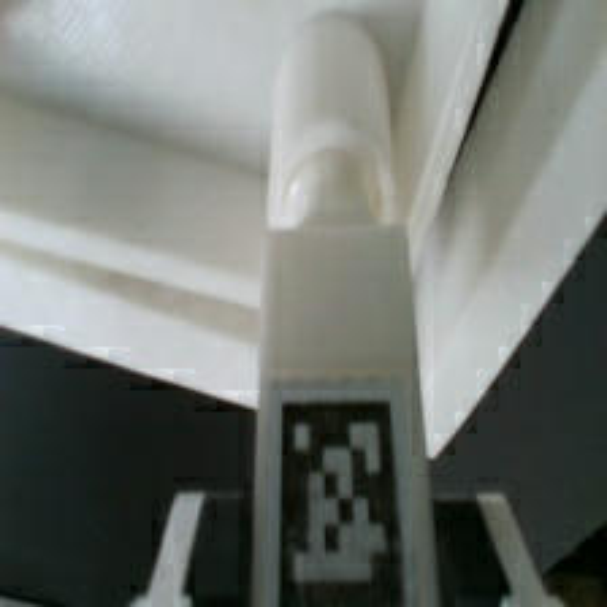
Please tell me the depth of pixel (161, 497) as seen from the camera.
[A] 24.2 cm
[B] 5.8 cm
[C] 11.8 cm
[D] 2.8 cm
[A] 24.2 cm
Please tell me the depth of pixel (85, 153) as seen from the camera.
[A] 4.1 cm
[B] 6.0 cm
[C] 13.0 cm
[D] 8.9 cm
[C] 13.0 cm
Please tell me the depth of pixel (14, 169) as seen from the camera.
[A] 6.4 cm
[B] 23.3 cm
[C] 44.4 cm
[D] 12.3 cm
[D] 12.3 cm
Please tell me the depth of pixel (136, 228) as seen from the camera.
[A] 3.8 cm
[B] 12.6 cm
[C] 7.0 cm
[D] 2.1 cm
[B] 12.6 cm
Please tell me the depth of pixel (426, 163) as seen from the camera.
[A] 21.5 cm
[B] 2.8 cm
[C] 10.9 cm
[D] 5.6 cm
[C] 10.9 cm
